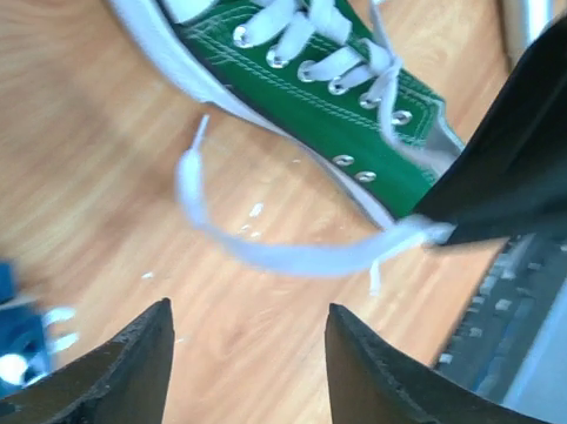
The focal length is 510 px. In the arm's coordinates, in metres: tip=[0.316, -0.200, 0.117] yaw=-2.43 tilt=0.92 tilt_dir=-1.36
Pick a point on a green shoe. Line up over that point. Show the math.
Green shoe: at (253, 34)
Going straight down, the gripper lands at: (125, 266)
Gap right in the picture: about 0.037 m
Gap up in the picture: about 0.098 m
Picture right, in the arm's axes = (cos(yaw), sin(yaw)) = (cos(-2.43), sin(-2.43)) = (-0.757, -0.653)
Picture up, in the arm's axes = (-sin(yaw), cos(yaw)) = (0.653, -0.757)
Move = gap right * picture right + gap up * picture up = 0.037 * (-0.757, -0.653) + 0.098 * (0.653, -0.757) = (0.036, -0.098) m
New position = tip + move = (0.316, -0.200) + (0.036, -0.098) = (0.352, -0.298) m
Distance to move = sqrt(0.036^2 + (-0.098)^2) = 0.104 m
Lined up already (within 0.02 m)? 0.104 >= 0.02, so no
